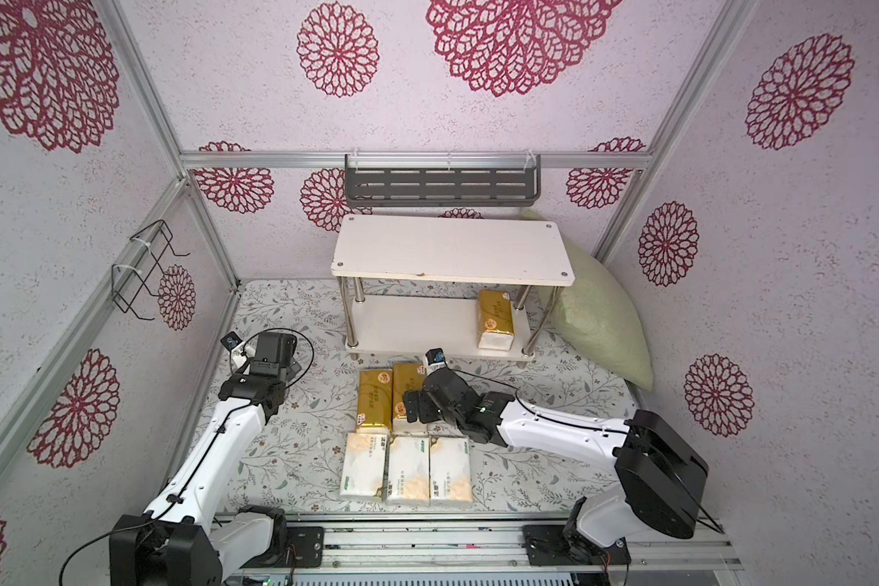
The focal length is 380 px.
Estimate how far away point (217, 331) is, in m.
1.17
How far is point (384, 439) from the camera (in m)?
0.85
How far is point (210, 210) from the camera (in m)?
1.07
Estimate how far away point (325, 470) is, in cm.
85.8
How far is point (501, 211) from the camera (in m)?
1.10
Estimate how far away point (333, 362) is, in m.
1.05
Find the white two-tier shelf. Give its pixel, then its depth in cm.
(532, 250), 81.3 cm
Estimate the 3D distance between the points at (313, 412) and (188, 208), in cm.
65.2
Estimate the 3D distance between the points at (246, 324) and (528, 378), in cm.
82.6
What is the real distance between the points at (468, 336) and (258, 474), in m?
0.61
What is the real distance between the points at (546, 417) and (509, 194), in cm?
61.6
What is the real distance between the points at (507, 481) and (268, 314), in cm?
80.8
